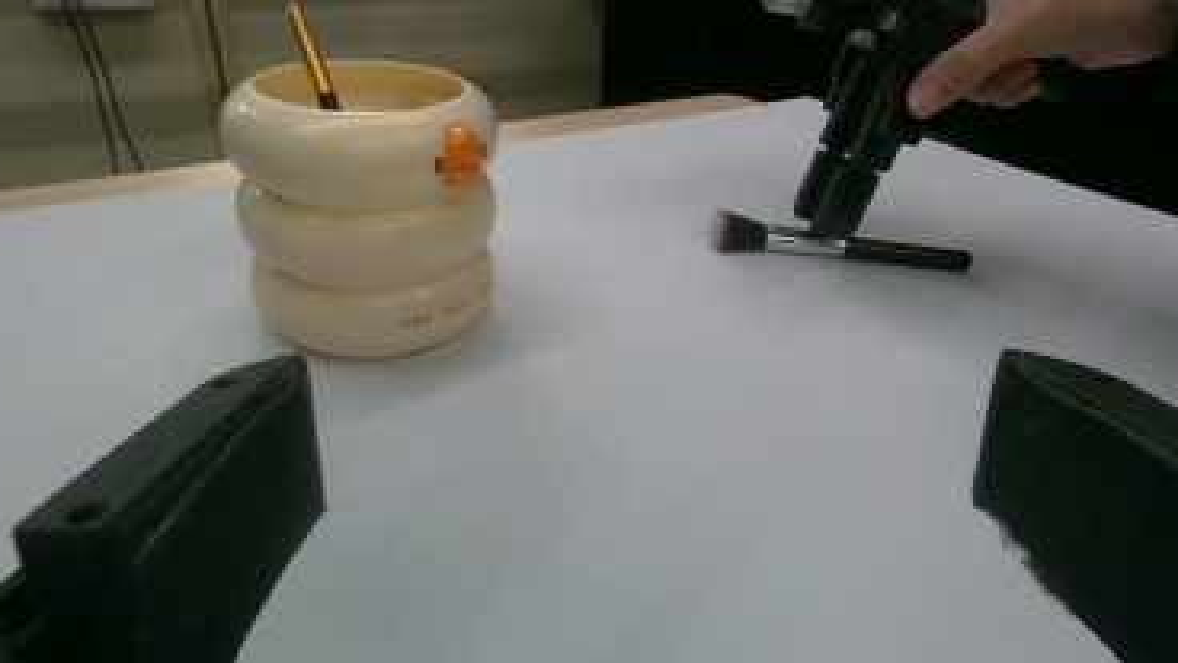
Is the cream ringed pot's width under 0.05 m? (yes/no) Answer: No
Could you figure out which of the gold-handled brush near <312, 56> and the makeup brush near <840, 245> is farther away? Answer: The makeup brush
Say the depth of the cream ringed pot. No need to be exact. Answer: Approximately 0.24 m
